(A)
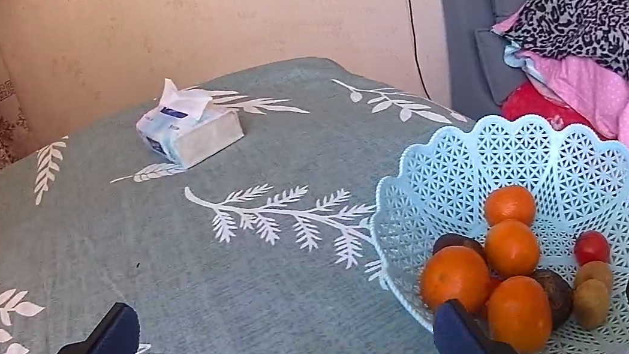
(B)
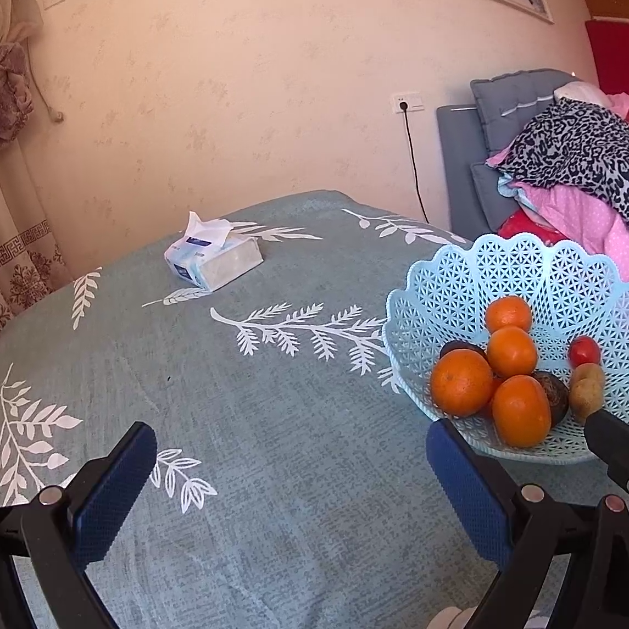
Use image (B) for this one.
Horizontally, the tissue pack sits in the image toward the left.
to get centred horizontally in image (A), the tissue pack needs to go right.
